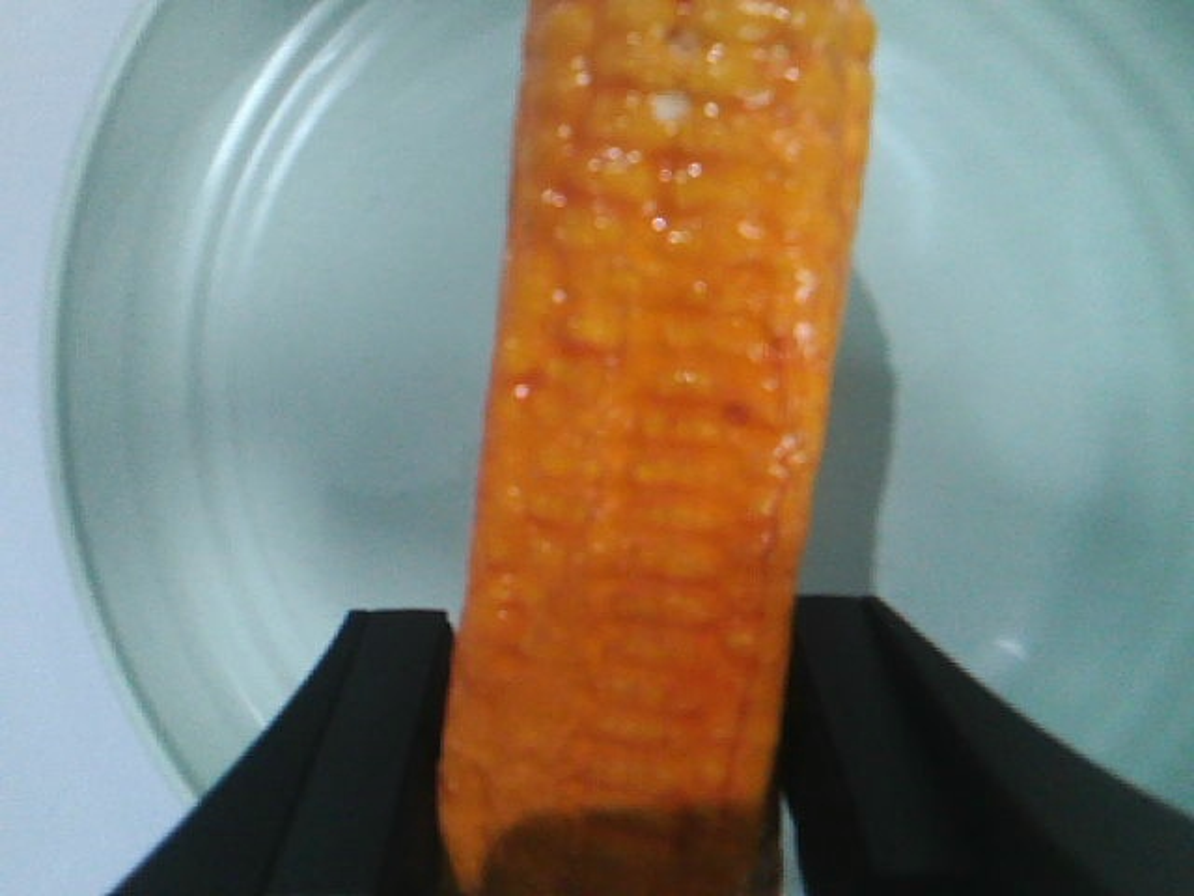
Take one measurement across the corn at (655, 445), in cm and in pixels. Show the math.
Actual size: about 3.2 cm
Endpoints: (488, 426), (816, 464)
Size in the image = sqrt((816 - 488)^2 + (464 - 426)^2) = 330 px
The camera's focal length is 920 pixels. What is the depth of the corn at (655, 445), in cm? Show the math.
Distance = focal length * actual size / size in the image = 920 * 3.2 / 330 = 8.9 cm
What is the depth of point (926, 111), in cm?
13.7
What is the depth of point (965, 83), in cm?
13.5
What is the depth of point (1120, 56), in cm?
12.7
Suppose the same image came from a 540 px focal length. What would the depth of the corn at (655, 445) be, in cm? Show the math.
Distance = focal length * actual size / size in the image = 540 * 3.2 / 330 = 5.2 cm
